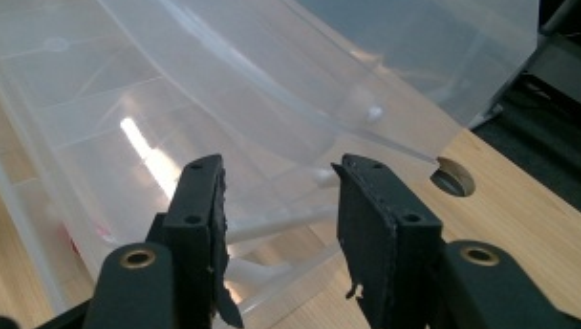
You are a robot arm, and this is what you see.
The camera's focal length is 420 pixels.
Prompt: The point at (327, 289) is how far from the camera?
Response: 29.4 centimetres

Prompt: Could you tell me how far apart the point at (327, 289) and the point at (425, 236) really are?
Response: 23.1 centimetres

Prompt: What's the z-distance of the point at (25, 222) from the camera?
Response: 16.1 centimetres

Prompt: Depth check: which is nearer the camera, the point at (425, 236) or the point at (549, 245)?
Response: The point at (425, 236)

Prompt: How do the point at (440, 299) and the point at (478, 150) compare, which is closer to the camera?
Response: The point at (440, 299)

